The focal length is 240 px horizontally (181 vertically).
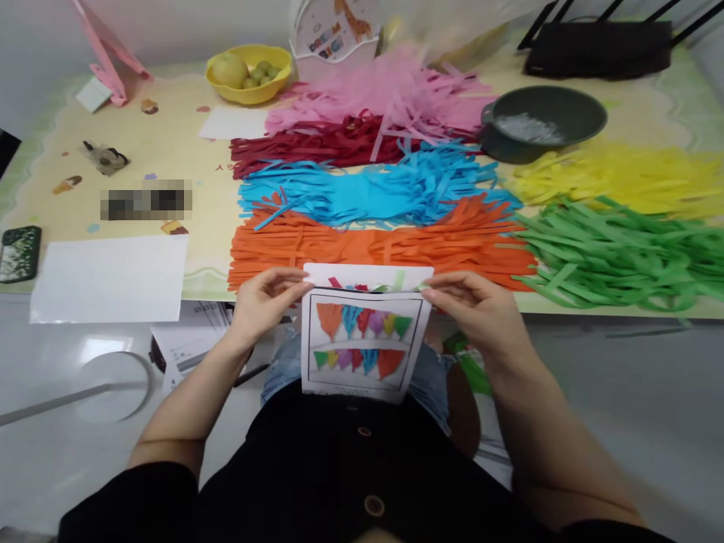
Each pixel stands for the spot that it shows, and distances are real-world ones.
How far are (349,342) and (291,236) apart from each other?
0.773 feet

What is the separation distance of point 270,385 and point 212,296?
307mm

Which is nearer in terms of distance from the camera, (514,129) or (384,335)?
(384,335)

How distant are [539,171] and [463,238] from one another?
0.202 m

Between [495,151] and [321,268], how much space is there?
1.443 feet

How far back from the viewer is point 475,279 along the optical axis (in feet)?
0.970

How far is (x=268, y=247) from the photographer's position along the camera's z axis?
378 millimetres

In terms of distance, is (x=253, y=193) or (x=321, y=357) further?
(x=253, y=193)

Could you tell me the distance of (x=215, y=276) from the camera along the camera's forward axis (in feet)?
1.194

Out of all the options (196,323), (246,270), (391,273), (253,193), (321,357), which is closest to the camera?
(391,273)

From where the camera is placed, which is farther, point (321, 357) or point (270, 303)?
point (321, 357)

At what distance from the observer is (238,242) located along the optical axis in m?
0.386

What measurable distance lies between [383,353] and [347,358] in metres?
0.049

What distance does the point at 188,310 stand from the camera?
1.967ft

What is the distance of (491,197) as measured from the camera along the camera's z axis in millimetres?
466

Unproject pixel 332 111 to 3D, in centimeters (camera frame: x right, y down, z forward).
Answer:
(-5.8, -40.6, 46.3)

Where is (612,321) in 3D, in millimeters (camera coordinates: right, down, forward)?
(690, 193, 926)

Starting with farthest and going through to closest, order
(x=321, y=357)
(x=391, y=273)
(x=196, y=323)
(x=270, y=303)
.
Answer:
(x=196, y=323)
(x=321, y=357)
(x=391, y=273)
(x=270, y=303)

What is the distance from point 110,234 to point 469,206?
0.640 metres

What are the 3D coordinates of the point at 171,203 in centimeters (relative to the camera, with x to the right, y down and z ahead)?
(-36.9, -18.1, 39.2)

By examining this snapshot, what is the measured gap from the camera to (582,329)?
93.1cm

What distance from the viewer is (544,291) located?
437mm

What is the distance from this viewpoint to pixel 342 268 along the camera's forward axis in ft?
0.964
